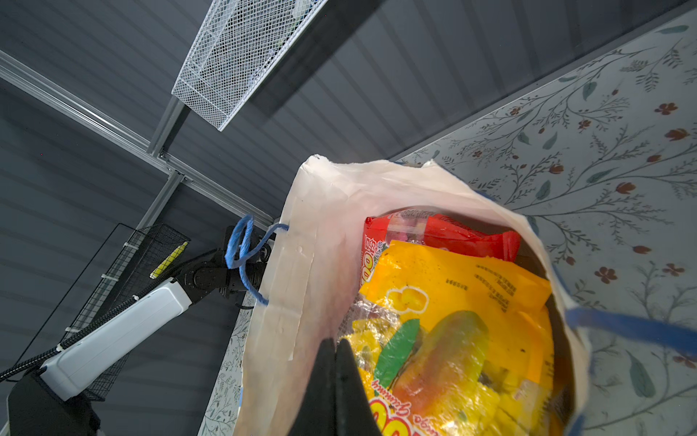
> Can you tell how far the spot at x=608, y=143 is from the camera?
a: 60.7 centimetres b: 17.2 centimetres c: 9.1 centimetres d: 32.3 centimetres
d
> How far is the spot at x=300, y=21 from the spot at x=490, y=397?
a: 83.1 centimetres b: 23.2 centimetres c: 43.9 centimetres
c
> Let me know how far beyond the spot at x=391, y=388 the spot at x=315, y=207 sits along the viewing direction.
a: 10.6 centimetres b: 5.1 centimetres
a
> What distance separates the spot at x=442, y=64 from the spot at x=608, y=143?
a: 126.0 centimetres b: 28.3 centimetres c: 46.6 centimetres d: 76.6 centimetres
b
